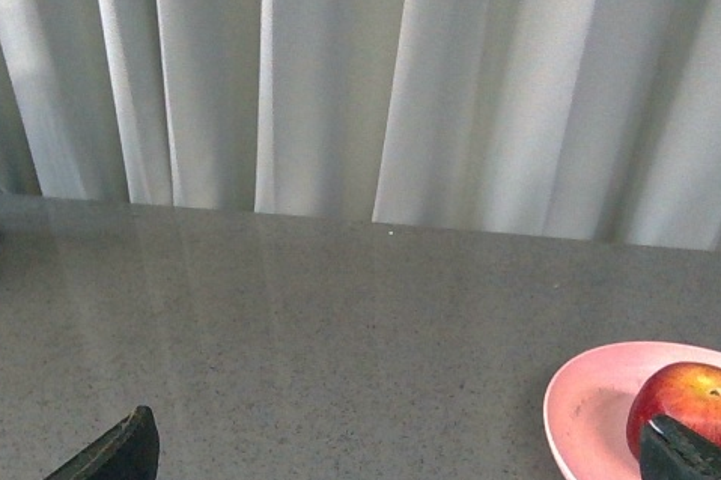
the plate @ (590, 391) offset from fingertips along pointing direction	296 mm
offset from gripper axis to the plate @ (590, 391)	right by 190 mm, down by 223 mm
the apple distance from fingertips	346 mm
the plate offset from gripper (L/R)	right by 190 mm
